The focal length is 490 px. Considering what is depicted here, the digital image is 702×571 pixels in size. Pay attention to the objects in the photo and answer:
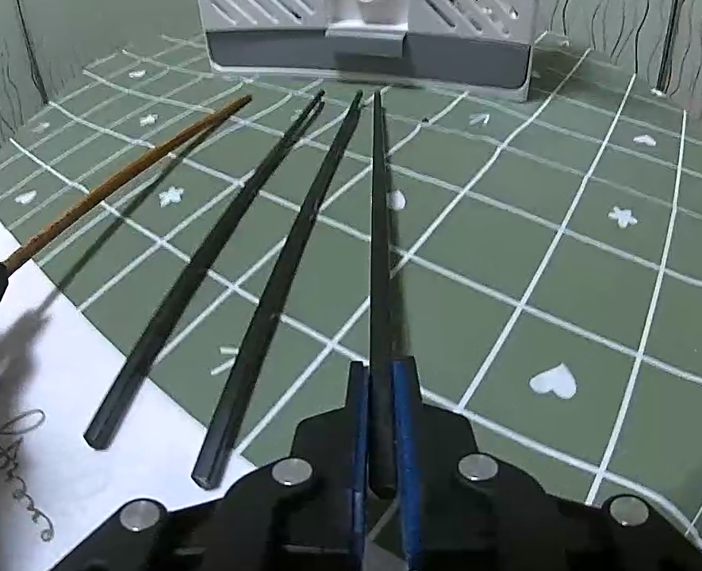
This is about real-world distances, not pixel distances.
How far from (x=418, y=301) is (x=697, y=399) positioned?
0.11 metres

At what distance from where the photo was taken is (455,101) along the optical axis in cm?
29.1

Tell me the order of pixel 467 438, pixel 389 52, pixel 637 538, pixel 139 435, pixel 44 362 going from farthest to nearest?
pixel 389 52 → pixel 44 362 → pixel 139 435 → pixel 467 438 → pixel 637 538

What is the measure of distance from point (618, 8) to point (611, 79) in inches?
14.26

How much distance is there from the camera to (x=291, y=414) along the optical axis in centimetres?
14.9

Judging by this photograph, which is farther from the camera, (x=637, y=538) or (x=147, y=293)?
(x=147, y=293)

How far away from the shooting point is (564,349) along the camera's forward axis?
0.16m

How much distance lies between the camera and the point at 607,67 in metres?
0.34

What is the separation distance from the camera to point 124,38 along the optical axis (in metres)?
0.79

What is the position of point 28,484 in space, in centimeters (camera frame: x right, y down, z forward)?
(-10.8, 6.7, 12.7)

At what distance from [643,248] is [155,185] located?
0.801 ft

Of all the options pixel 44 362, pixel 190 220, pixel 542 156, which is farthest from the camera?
pixel 542 156

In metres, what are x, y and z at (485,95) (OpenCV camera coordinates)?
(0.088, -0.125, 0.297)

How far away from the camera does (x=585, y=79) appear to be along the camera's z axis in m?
0.33

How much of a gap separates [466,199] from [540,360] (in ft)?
0.30

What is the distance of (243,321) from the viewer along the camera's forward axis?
17.7 cm

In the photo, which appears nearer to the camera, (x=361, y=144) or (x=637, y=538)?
(x=637, y=538)

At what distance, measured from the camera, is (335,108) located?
29.1 cm

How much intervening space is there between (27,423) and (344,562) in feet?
0.46

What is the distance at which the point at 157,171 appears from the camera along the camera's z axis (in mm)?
254

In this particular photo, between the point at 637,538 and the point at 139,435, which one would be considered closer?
the point at 637,538

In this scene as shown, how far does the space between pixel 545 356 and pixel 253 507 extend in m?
0.12

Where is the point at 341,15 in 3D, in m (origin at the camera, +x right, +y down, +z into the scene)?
(-0.008, -0.181, 0.293)
